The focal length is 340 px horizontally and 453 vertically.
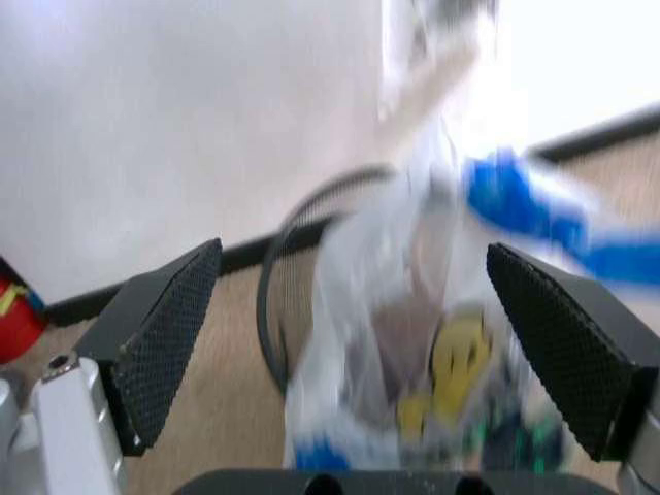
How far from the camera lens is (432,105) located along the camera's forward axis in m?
0.565

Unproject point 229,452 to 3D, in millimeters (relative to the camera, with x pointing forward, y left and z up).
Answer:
(498, 148, -225)

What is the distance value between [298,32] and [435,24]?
0.189m

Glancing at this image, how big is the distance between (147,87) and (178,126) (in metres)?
0.056

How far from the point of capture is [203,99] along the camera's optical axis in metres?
0.492

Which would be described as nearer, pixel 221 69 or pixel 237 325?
pixel 221 69

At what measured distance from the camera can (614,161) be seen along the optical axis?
70.0cm

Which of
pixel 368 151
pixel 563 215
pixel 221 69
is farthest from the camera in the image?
pixel 368 151

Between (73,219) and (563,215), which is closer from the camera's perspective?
(563,215)

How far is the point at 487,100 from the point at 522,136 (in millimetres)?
114

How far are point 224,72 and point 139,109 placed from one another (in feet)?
0.428

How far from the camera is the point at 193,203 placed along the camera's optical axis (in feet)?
1.899

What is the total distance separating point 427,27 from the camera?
1.462 ft

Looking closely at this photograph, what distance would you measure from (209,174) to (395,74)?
31.8cm

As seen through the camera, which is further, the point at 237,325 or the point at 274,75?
the point at 237,325

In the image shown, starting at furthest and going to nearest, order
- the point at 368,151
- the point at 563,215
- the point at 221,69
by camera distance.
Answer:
1. the point at 368,151
2. the point at 221,69
3. the point at 563,215

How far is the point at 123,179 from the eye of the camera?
0.533m

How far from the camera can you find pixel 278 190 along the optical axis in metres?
0.597

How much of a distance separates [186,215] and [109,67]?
0.663 ft

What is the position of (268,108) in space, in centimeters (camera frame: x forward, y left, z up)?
(51.8, 9.2, 16.5)

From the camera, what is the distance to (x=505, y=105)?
1.938 ft

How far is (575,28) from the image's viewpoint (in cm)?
54.3

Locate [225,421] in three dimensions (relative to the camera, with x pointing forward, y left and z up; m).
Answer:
(0.524, 0.162, -0.201)
